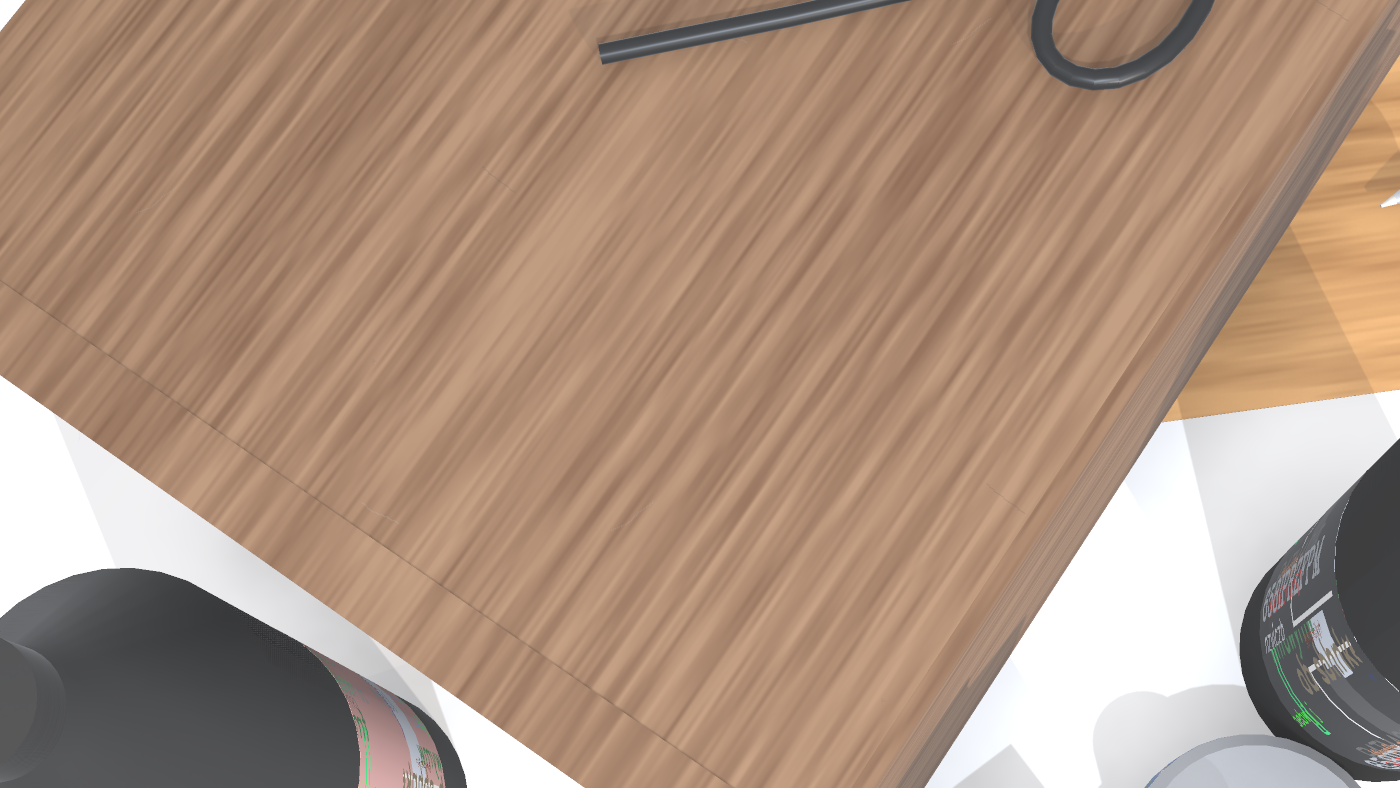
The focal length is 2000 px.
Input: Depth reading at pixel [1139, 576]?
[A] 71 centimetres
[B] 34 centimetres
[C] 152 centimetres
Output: A
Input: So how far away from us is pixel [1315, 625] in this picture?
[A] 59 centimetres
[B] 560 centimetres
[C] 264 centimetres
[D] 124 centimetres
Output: A
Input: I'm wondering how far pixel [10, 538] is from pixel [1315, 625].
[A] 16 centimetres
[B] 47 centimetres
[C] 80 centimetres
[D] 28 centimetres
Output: B
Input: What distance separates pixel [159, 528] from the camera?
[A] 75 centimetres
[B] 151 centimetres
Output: A
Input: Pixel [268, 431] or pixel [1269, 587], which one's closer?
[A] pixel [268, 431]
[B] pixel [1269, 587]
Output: A
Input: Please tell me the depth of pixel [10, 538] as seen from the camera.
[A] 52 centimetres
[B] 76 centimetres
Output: B
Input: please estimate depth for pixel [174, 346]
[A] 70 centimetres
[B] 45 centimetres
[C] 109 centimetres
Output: B
